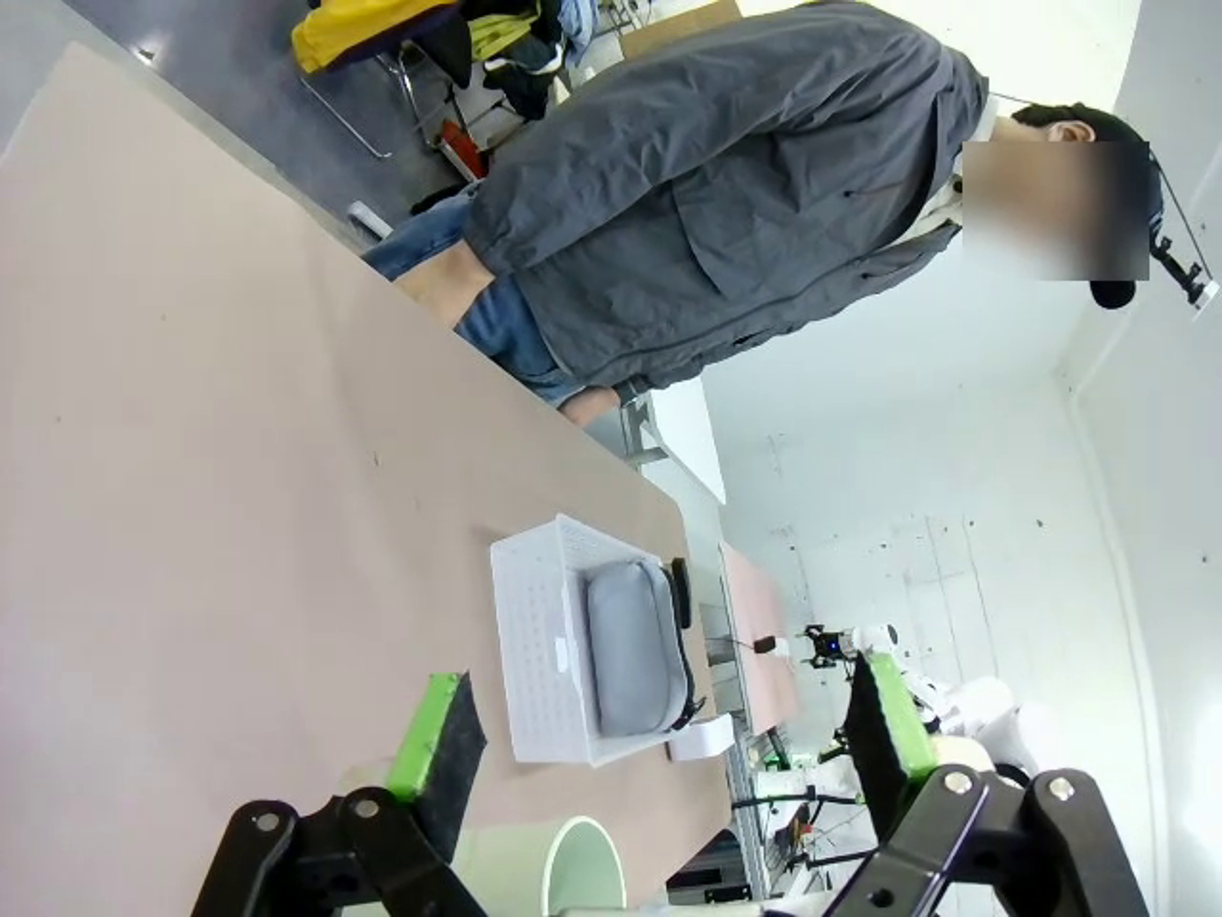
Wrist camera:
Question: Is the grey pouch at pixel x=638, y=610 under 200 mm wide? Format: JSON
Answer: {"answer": true}

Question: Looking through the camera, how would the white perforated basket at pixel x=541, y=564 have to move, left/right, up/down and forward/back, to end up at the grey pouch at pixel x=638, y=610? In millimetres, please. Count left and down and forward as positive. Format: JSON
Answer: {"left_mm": -85, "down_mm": 64, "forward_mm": 146}

